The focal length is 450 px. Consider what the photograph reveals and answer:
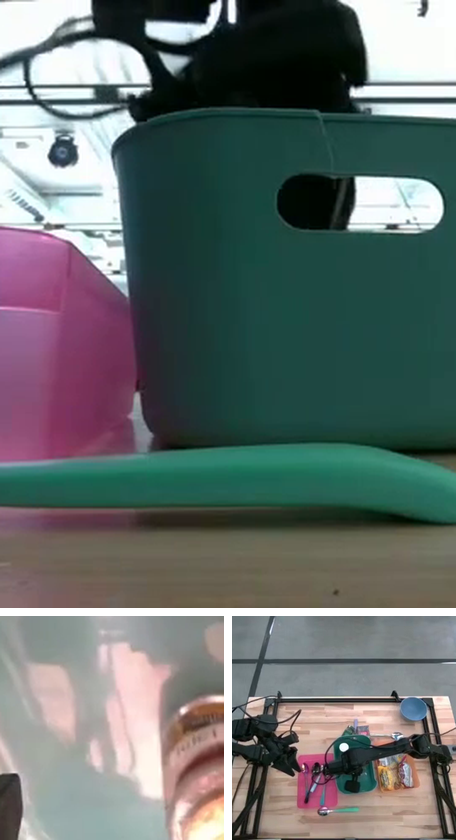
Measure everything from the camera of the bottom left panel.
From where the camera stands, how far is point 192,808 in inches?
4.71

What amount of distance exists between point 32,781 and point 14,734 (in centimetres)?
2.0

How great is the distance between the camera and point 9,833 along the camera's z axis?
0.328 feet

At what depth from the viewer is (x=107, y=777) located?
7.03 inches

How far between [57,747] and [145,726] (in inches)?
1.36

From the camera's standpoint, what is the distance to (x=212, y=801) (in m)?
0.117

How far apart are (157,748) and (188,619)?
5.0 cm

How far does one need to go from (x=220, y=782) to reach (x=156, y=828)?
72mm

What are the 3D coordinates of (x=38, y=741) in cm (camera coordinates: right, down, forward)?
(-2.7, 0.5, 17.5)

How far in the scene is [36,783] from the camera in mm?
182

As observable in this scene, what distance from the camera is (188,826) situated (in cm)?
12.0

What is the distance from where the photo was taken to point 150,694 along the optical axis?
6.43 inches

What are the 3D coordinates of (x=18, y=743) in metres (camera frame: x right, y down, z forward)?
(-0.035, 0.006, 0.176)

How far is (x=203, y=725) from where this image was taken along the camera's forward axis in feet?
0.461

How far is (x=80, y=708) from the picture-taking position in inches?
6.61

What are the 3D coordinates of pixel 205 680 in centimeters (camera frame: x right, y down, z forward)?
(3.3, -1.7, 15.9)
